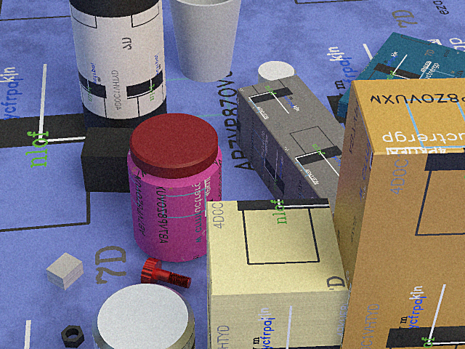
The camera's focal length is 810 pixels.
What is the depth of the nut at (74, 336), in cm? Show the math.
True size ≈ 1.7 cm
Opposite edges: (62, 336), (83, 336)
Size in pixels = 83 - 62 = 21 px
Distance from the camera = focal length · true size / size in pixels = 810 · 1.7 / 21 = 65.6 cm
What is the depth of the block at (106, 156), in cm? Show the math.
True size ≈ 6.2 cm
Opposite edges: (105, 191), (107, 128)
Size in pixels = √((107 - 105)² + (191 - 128)²) = 63 px
Distance from the camera = focal length · true size / size in pixels = 810 · 6.2 / 63 = 79.7 cm
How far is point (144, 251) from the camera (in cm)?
72.5
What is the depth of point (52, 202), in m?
0.782
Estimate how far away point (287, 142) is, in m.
0.746
